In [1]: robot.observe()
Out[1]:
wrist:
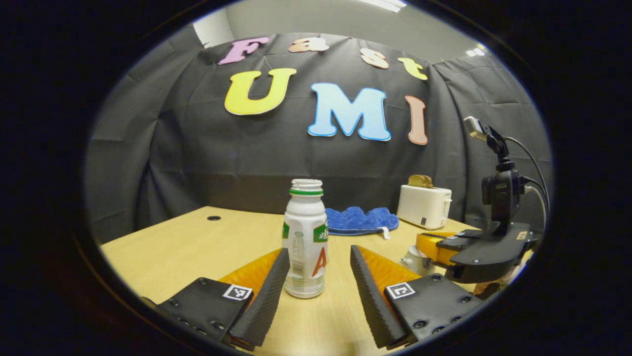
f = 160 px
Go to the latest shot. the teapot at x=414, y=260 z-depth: 19.5 cm.
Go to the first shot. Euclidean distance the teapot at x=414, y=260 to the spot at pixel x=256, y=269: 24.5 cm.
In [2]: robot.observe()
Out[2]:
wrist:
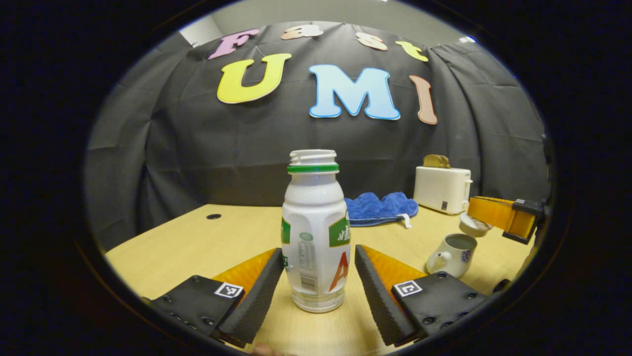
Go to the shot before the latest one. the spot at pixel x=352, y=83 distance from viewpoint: 61.2 cm.
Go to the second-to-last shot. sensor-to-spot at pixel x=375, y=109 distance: 61.7 cm.
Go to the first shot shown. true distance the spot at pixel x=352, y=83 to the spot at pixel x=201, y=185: 91.5 cm.
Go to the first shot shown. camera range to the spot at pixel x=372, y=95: 61.5 cm.
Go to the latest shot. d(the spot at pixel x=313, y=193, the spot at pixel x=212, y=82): 84.9 cm.
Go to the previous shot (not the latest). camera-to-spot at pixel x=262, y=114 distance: 60.7 cm.
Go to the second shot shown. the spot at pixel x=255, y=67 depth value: 49.9 cm.
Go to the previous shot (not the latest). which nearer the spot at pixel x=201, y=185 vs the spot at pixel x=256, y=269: The spot at pixel x=256, y=269.
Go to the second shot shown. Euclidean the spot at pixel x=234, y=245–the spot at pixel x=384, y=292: 34.5 cm.
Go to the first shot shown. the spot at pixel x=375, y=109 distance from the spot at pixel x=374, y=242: 62.0 cm.
